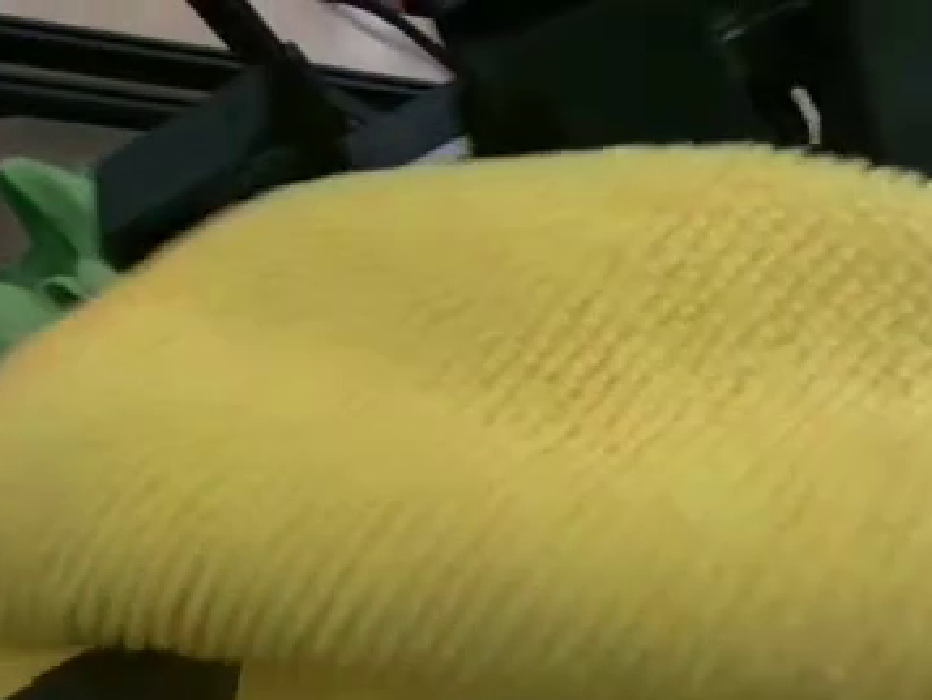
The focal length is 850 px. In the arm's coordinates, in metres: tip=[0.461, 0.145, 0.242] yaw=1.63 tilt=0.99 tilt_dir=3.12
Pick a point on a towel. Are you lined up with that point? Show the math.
Towel: at (552, 442)
Where the gripper would land if lowered straight down: (482, 615)
Gap right in the image ≈ -0.004 m
Gap up in the image ≈ -0.007 m (measured parallel to the ground, though from here the point appears above the landing spot)
Image right, in the arm's axes = (cos(yaw), sin(yaw)) = (cos(1.63), sin(1.63)) = (-0.059, 0.998)
Image up, in the arm's axes = (-sin(yaw), cos(yaw)) = (-0.998, -0.059)
Move = gap right · image right + gap up · image up = -0.004 · (-0.059, 0.998) + (-0.007) · (-0.998, -0.059) = (0.007, -0.004) m
New position = tip + move = (0.461, 0.145) + (0.007, -0.004) = (0.468, 0.141) m
Distance to move = √(0.007² + (-0.004)²) = 0.008 m
Lined up (within 0.02 m)? 0.008 < 0.02, so yes
